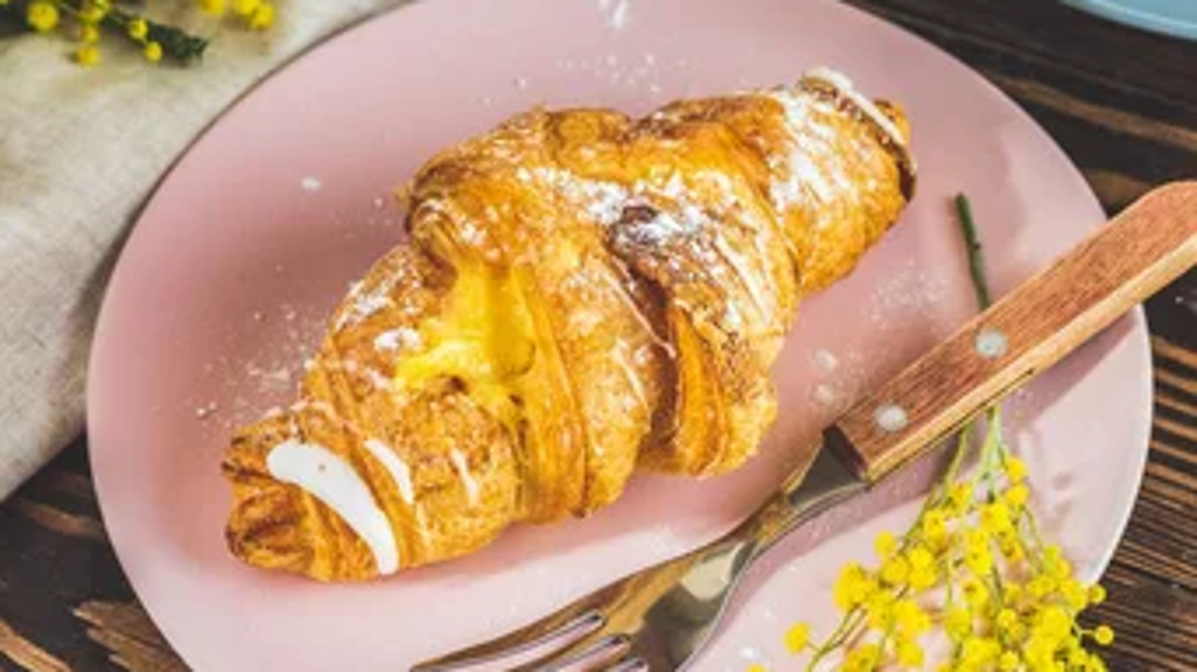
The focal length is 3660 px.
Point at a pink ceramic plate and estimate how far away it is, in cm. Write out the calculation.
Pixel: (330, 218)
Opposite edges: (99, 491), (1097, 218)
Size in the image = √((1097 - 99)² + (491 - 218)²) = 1035 px
Actual size ≈ 19.5 cm
Depth = focal length × actual size / size in the image = 3660 × 19.5 / 1035 = 69.0 cm
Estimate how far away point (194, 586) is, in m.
0.66
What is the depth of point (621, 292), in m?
0.65
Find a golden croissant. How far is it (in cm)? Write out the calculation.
Pixel: (568, 320)
Opposite edges: (232, 544), (897, 110)
Size in the image = √((897 - 232)² + (544 - 110)²) = 794 px
Actual size ≈ 14.1 cm
Depth = focal length × actual size / size in the image = 3660 × 14.1 / 794 = 65.0 cm
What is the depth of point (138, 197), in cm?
71.8
